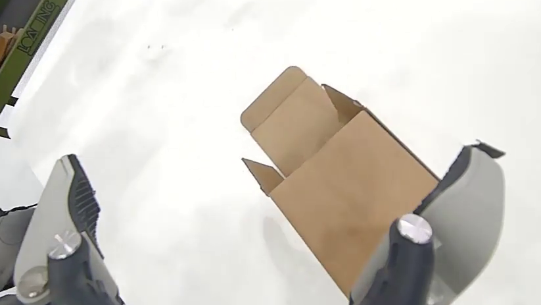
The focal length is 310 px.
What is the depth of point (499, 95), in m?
0.231
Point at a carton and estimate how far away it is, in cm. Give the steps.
Pixel: (343, 176)
Edges: (284, 215), (377, 119)
Span in pixels = sqrt((377 - 284)**2 + (215 - 119)**2) = 134 px
Real span ~ 8.5 cm
Distance = focal length * real span / span in pixels = 310 * 8.5 / 134 = 19.7 cm
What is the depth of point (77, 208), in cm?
9.7
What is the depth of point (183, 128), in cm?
35.1
